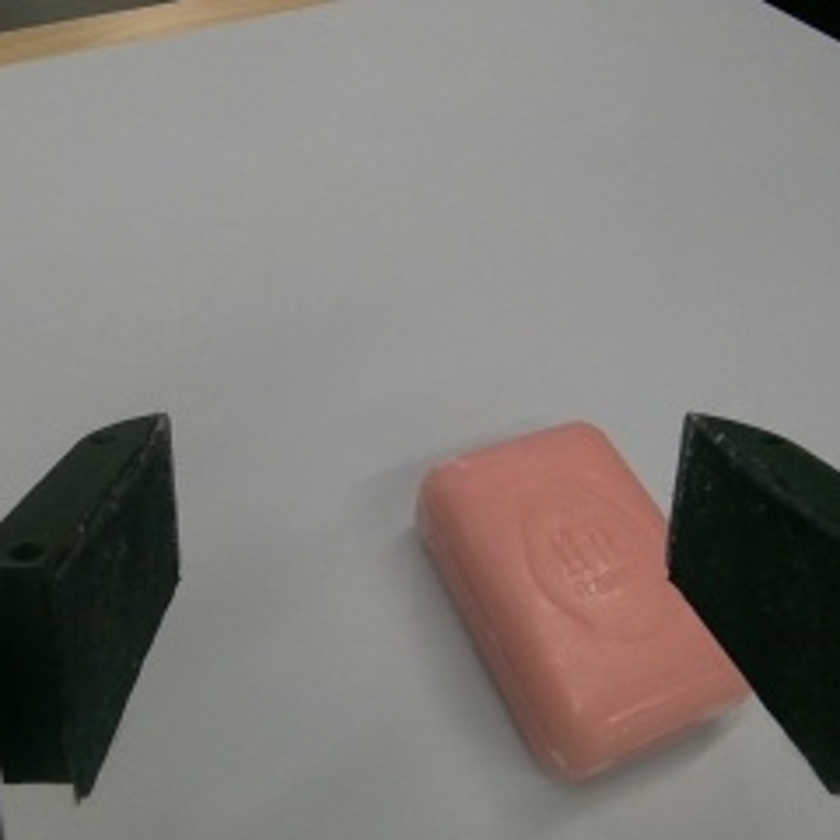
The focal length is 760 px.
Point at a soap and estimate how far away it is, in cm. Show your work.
Location: (582, 586)
Opposite edges: (499, 443), (652, 750)
Size in pixels = √((652 − 499)² + (750 − 443)²) = 343 px
Actual size ≈ 7.6 cm
Distance = focal length × actual size ÷ size in pixels = 760 × 7.6 ÷ 343 = 16.8 cm
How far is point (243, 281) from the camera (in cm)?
26.3
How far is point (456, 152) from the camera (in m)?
0.325
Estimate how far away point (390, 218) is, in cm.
29.1
